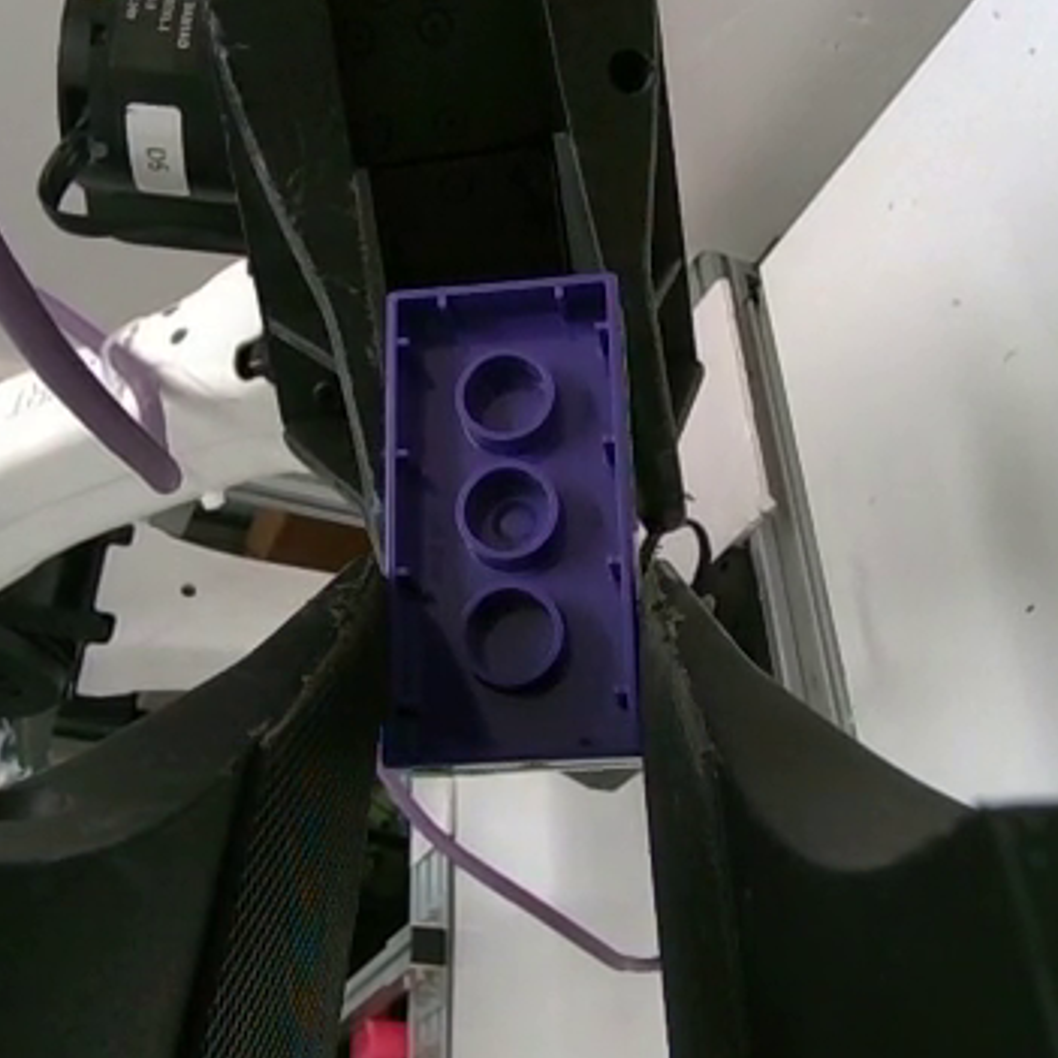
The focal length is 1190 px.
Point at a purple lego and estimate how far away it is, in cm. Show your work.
Location: (510, 459)
Endpoints: (510, 284), (510, 761)
Size in the image = 761 - 284 = 477 px
Actual size ≈ 6.3 cm
Distance = focal length · actual size / size in the image = 1190 · 6.3 / 477 = 15.7 cm
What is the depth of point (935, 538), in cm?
54.4
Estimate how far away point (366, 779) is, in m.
0.126
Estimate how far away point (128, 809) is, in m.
0.071
